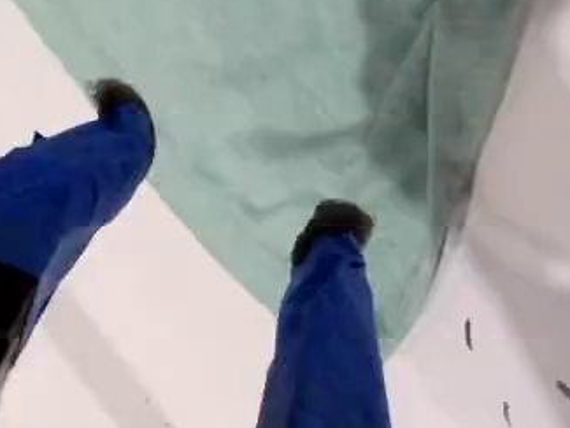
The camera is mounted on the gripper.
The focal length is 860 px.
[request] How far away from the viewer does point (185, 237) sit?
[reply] Approximately 36.3 cm.
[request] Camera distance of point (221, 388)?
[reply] About 37.1 cm.
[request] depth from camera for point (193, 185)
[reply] Its depth is about 34.4 cm.
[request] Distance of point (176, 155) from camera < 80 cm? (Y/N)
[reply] Y
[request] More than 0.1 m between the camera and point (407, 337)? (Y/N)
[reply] Y
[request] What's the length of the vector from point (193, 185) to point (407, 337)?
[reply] I'd say 10.4 cm.
